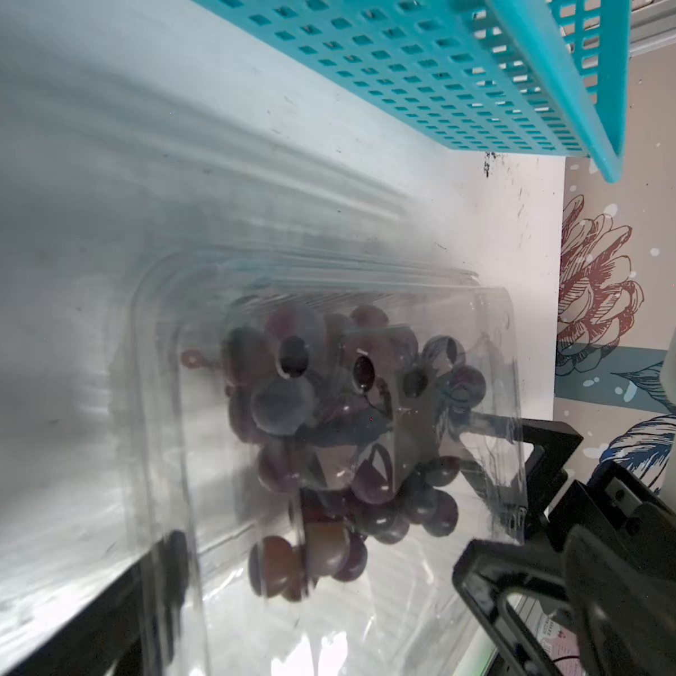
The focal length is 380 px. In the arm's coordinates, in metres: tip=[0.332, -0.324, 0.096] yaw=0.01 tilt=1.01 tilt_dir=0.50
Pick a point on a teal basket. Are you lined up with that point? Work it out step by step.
Teal basket: at (507, 76)
Spot straight below the gripper: (203, 469)
Error right in the image ≈ 0.068 m
Error up in the image ≈ 0.133 m
Image right, in the arm's axes = (cos(yaw), sin(yaw)) = (cos(0.01), sin(0.01)) = (1.000, 0.010)
Image up, in the arm's axes = (-sin(yaw), cos(yaw)) = (-0.010, 1.000)
Move = error right × image right + error up × image up = 0.068 × (1.000, 0.010) + 0.133 × (-0.010, 1.000) = (0.067, 0.134) m
Goal = tip + move = (0.332, -0.324) + (0.067, 0.134) = (0.399, -0.190) m
Distance to move = √(0.067² + 0.134²) = 0.150 m
Lined up (within 0.02 m)? 0.150 ≥ 0.02, so no
